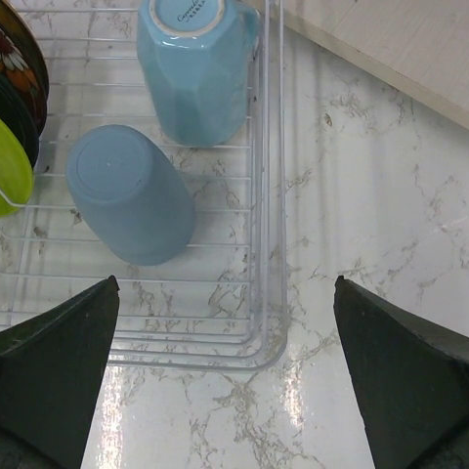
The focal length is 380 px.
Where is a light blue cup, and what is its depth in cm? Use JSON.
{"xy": [195, 43], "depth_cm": 23.3}
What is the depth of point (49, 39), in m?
0.39
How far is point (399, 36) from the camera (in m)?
0.30
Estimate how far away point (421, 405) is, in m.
0.08
